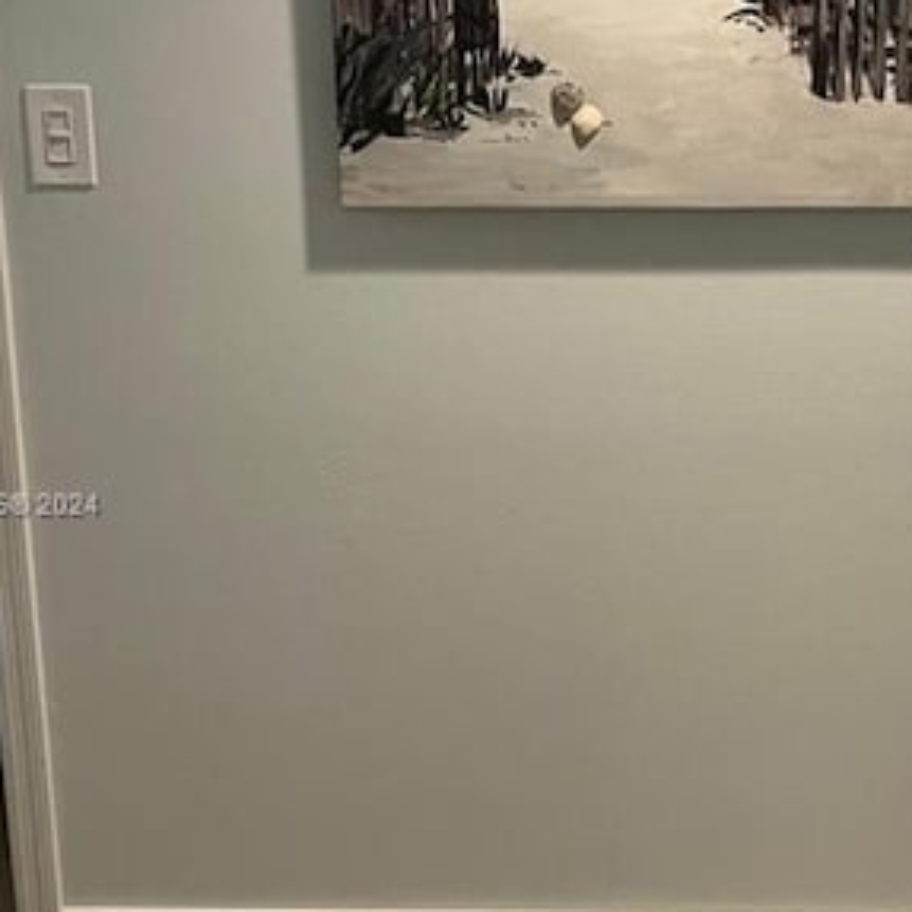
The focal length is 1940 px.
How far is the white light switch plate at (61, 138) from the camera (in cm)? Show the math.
Edge pixels: (57, 85), (63, 192)
True size ≈ 14.6 cm
Size in the image = √((63 - 57)² + (192 - 85)²) = 107 px
Distance = focal length × true size / size in the image = 1940 × 14.6 / 107 = 264.7 cm
